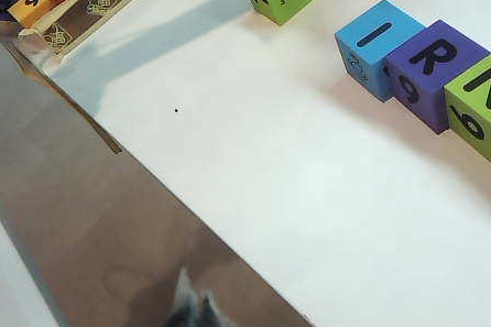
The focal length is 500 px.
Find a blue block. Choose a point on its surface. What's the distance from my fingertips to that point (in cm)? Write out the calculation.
Where the fingertips would meet: at (196, 305), depth: about 9.6 cm
Blue block: at (382, 29), depth: about 38.8 cm
Ahead = object depth - fingertip depth = 38.8 - 9.6 = 29.2 cm
Right of the fingertips: about 11.7 cm
Down from the fingertips: about -10.0 cm
Straight-line distance = sqrt(ahead^2 + right^2 + down^2) = sqrt(29.2^2 + 11.7^2 + (-10.0)^2) = 33.0 cm
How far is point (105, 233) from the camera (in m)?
1.439
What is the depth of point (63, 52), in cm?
63.5
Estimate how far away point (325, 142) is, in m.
0.408
